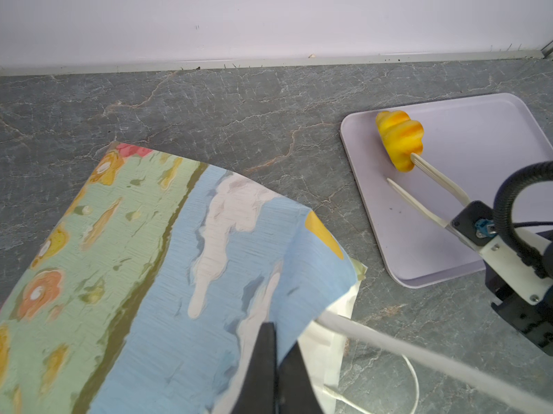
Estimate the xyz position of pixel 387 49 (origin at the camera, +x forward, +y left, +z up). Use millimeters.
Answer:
(467, -221, 296)

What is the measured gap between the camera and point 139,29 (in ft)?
1.194

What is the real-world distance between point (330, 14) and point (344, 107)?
147 mm

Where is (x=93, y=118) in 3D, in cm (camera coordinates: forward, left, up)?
(35.4, 28.5, 12.9)

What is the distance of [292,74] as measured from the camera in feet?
1.393

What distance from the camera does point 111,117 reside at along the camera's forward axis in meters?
0.358

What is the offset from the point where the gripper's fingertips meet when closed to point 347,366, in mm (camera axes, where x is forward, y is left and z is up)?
(199, -91, -136)

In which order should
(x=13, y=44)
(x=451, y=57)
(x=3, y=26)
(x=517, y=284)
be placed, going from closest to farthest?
(x=517, y=284), (x=3, y=26), (x=13, y=44), (x=451, y=57)

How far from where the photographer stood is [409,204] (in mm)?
367

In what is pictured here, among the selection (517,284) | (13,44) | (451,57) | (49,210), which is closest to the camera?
(517,284)

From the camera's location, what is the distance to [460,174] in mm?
396

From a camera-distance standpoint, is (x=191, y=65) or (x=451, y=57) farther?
(x=451, y=57)

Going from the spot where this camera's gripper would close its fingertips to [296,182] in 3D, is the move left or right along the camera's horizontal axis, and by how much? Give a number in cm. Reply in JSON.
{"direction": "right", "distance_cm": 3.3}

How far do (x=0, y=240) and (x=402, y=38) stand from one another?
71.3cm

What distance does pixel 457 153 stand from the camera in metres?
0.408

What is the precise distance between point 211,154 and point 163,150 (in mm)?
73

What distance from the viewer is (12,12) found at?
31.6cm

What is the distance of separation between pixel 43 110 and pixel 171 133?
0.197 metres

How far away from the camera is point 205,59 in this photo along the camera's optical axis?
414mm

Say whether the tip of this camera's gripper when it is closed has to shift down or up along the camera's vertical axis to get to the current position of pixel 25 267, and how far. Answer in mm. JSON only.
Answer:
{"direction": "down", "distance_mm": 21}

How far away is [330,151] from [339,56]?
20.4 cm

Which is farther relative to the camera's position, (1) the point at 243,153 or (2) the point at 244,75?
(2) the point at 244,75

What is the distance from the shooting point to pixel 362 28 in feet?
1.404

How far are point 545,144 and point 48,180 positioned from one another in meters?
0.815

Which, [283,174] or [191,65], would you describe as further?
[191,65]

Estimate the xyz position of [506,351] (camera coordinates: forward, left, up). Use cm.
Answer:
(32.3, -31.0, -18.3)

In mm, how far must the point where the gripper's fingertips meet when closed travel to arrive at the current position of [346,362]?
257
